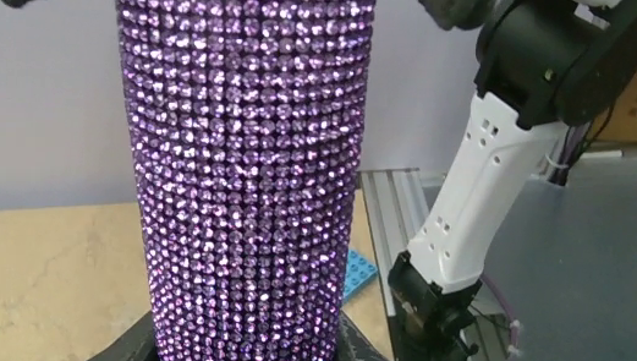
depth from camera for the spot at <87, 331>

approximately 64.9 centimeters

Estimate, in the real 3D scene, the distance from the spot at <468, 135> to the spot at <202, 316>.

approximately 40.2 centimeters

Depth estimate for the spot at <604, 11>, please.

approximately 35.6 centimeters

